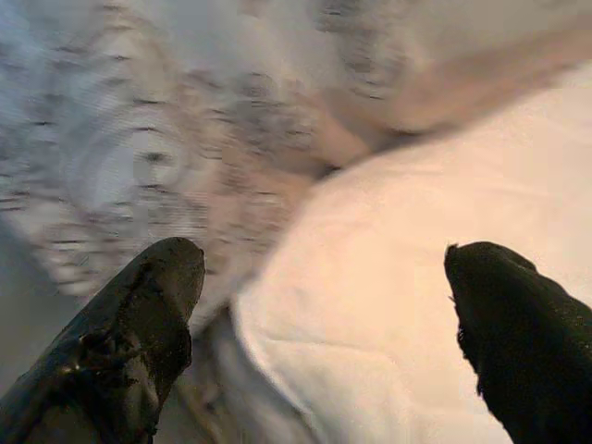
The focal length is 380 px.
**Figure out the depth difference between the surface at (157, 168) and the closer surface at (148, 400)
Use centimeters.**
14.0

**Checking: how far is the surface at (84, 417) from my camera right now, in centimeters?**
5.7

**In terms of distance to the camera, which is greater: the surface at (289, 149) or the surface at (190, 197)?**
surface at (289, 149)

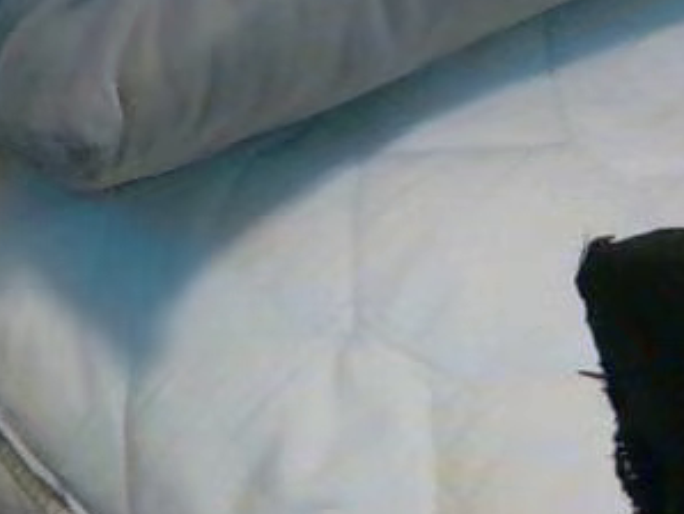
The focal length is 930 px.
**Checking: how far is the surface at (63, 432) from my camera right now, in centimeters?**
36.2

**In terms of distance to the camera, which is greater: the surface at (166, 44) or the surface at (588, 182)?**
surface at (588, 182)

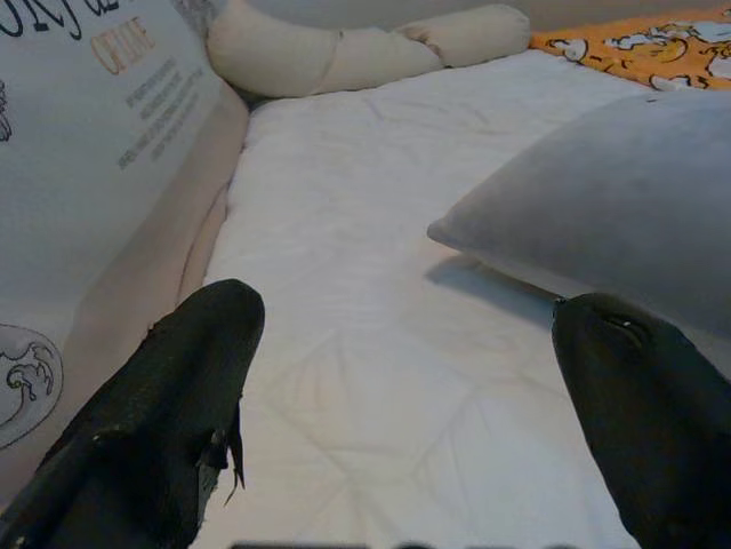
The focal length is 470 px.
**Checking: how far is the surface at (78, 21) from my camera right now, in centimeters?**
49.1

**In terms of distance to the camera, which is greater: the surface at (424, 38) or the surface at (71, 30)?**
surface at (424, 38)

